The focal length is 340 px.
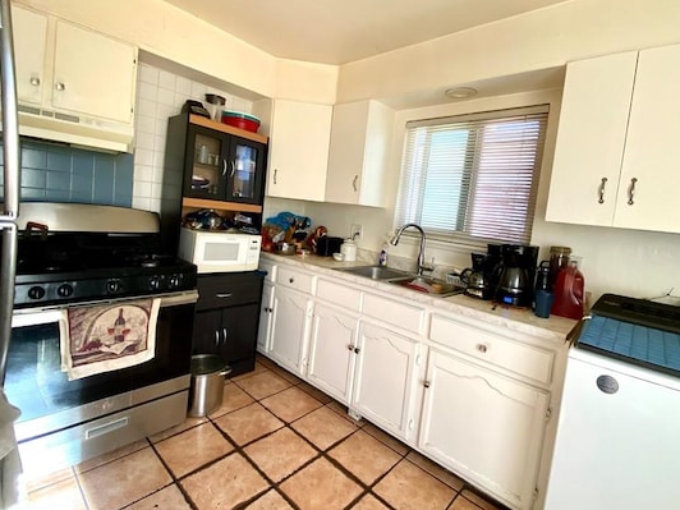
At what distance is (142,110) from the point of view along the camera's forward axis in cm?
225

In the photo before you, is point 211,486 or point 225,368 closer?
point 211,486

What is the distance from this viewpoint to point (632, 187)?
4.50 ft

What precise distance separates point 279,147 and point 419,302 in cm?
166

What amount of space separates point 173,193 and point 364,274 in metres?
1.38

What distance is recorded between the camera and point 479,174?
2184 mm

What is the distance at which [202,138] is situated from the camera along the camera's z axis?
7.47 feet

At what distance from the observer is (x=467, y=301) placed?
171 cm

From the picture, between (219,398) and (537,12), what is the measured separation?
2.73 meters

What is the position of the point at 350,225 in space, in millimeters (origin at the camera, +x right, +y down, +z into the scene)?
(101, -260, 2871)

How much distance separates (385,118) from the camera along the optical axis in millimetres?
2510

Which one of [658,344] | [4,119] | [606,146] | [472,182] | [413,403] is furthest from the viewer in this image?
[472,182]

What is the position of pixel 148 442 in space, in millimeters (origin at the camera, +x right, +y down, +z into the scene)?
(-953, 936, 1817)

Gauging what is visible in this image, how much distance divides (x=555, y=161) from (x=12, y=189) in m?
1.99

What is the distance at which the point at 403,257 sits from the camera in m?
2.55

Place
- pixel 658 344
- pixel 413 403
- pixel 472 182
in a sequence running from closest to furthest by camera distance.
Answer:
1. pixel 658 344
2. pixel 413 403
3. pixel 472 182

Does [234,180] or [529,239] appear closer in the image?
[529,239]

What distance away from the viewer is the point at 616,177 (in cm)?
141

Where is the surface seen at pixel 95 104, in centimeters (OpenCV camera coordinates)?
(-128, -80, 180)

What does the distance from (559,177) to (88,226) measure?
2.52 meters

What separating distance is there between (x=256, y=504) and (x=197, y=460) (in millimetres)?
397

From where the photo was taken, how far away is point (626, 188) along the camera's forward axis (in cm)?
138

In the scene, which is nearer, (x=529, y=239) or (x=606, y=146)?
(x=606, y=146)
